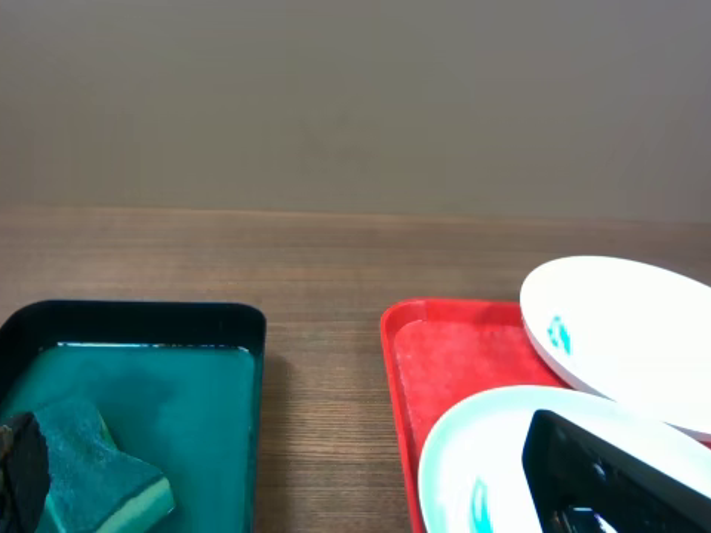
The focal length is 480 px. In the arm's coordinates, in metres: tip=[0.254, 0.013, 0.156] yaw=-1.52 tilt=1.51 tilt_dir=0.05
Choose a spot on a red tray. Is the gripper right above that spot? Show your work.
Red tray: at (455, 342)
Spot straight below the gripper: below the picture
Gap right in the picture: about 0.138 m
Gap up in the picture: about 0.239 m
Picture right, in the arm's axes = (cos(yaw), sin(yaw)) = (cos(-1.52), sin(-1.52)) = (0.051, -0.999)
Picture up, in the arm's axes = (-sin(yaw), cos(yaw)) = (0.999, 0.051)
Move = gap right * picture right + gap up * picture up = 0.138 * (0.051, -0.999) + 0.239 * (0.999, 0.051) = (0.246, -0.126) m
Goal = tip + move = (0.254, 0.013) + (0.246, -0.126) = (0.500, -0.113) m
Distance to move = sqrt(0.246^2 + (-0.126)^2) = 0.276 m
Lined up (within 0.02 m)? 0.276 >= 0.02, so no
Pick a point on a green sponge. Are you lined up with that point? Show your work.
Green sponge: at (110, 496)
Spot straight below the gripper: below the picture
Gap right in the picture: about -0.083 m
Gap up in the picture: about 0.080 m
Picture right, in the arm's axes = (cos(yaw), sin(yaw)) = (cos(-1.52), sin(-1.52)) = (0.051, -0.999)
Picture up, in the arm's axes = (-sin(yaw), cos(yaw)) = (0.999, 0.051)
Move = gap right * picture right + gap up * picture up = -0.083 * (0.051, -0.999) + 0.080 * (0.999, 0.051) = (0.076, 0.087) m
Goal = tip + move = (0.254, 0.013) + (0.076, 0.087) = (0.330, 0.100) m
Distance to move = sqrt(0.076^2 + 0.087^2) = 0.116 m
Lined up (within 0.02 m)? 0.116 >= 0.02, so no
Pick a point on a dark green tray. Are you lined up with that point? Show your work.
Dark green tray: at (162, 360)
Spot straight below the gripper: below the picture
Gap right in the picture: about -0.090 m
Gap up in the picture: about 0.213 m
Picture right, in the arm's axes = (cos(yaw), sin(yaw)) = (cos(-1.52), sin(-1.52)) = (0.051, -0.999)
Picture up, in the arm's axes = (-sin(yaw), cos(yaw)) = (0.999, 0.051)
Move = gap right * picture right + gap up * picture up = -0.090 * (0.051, -0.999) + 0.213 * (0.999, 0.051) = (0.208, 0.101) m
Goal = tip + move = (0.254, 0.013) + (0.208, 0.101) = (0.462, 0.114) m
Distance to move = sqrt(0.208^2 + 0.101^2) = 0.231 m
Lined up (within 0.02 m)? 0.231 >= 0.02, so no
